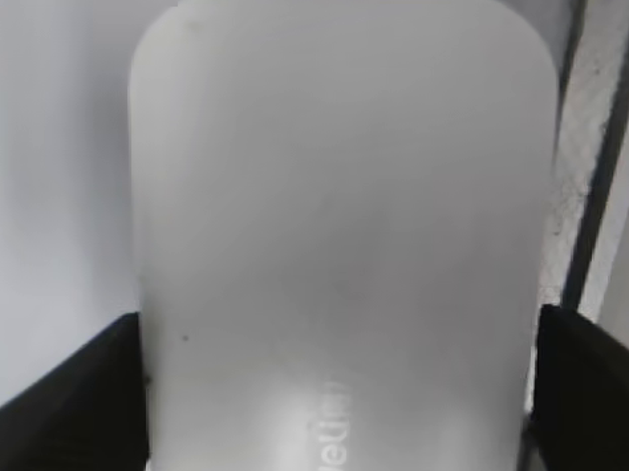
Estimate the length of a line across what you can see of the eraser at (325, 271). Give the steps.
Real size ≈ 6.3 cm
Edges: (139, 271), (538, 271)
Size in the image = 538 - 139 = 399 px
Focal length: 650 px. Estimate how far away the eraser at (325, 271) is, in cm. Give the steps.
Distance = focal length × real size / size in the image = 650 × 6.3 / 399 = 10.3 cm
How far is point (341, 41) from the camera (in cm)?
9.3
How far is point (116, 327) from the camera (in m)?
0.109
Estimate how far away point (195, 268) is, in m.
0.101
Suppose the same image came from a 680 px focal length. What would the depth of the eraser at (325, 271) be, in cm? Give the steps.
Distance = focal length × real size / size in the image = 680 × 6.3 / 399 = 10.7 cm
